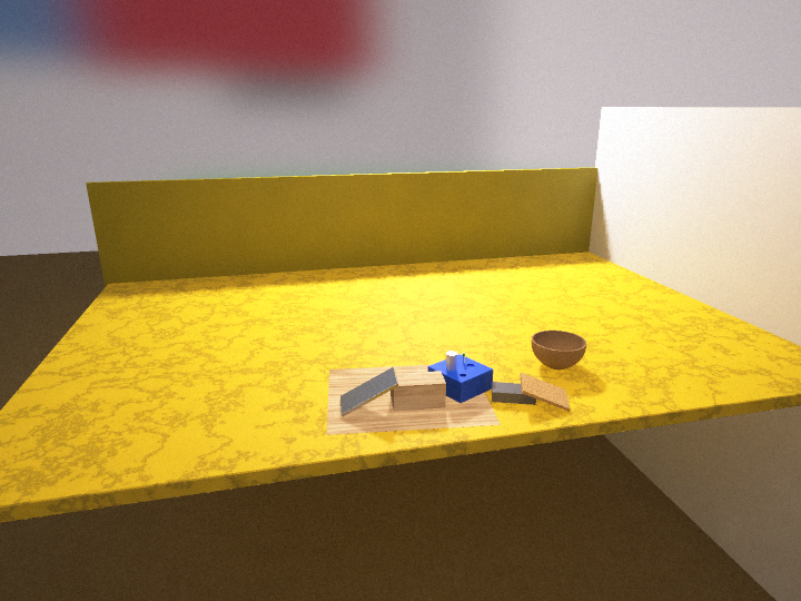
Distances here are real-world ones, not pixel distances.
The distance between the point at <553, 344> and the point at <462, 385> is 32cm.
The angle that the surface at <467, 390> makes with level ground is 90°.
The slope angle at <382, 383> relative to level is 28°.
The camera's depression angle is 19°.
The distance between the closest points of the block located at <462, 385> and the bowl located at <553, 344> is 14cm.
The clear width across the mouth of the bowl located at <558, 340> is 11cm.
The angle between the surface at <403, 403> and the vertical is 0°.
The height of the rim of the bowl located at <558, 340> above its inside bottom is 6cm.
